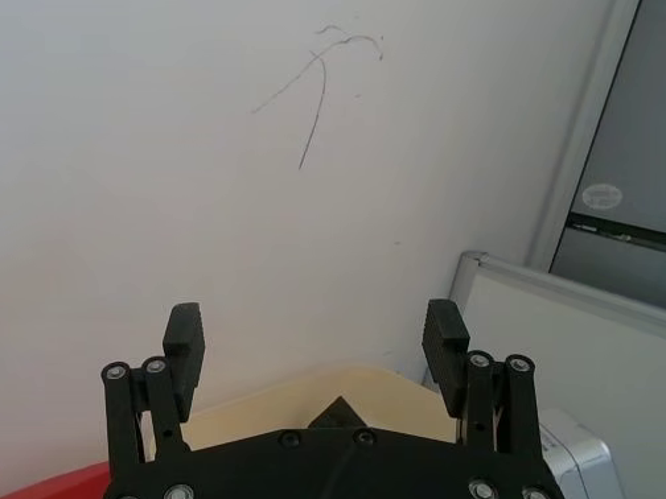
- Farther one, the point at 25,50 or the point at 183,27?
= point at 183,27
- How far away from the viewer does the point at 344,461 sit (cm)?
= 12.1
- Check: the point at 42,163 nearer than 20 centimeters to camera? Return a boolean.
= False
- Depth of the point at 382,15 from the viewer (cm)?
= 52.4
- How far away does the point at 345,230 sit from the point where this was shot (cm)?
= 60.3
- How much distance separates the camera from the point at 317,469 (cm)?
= 11.8
